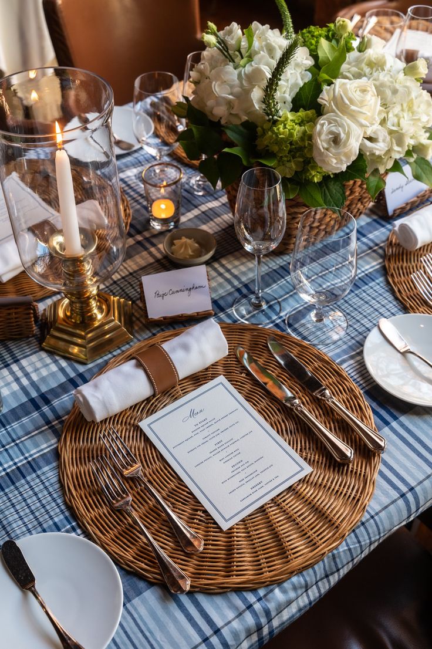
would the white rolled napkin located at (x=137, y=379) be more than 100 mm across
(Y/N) N
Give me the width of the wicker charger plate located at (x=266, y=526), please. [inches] 13.4 in
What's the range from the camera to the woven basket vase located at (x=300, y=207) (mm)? 1181 mm
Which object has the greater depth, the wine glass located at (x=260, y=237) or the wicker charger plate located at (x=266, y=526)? the wine glass
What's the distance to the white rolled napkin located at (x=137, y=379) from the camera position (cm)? 106.3 cm
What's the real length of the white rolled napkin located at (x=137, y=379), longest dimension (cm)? 19.0 cm
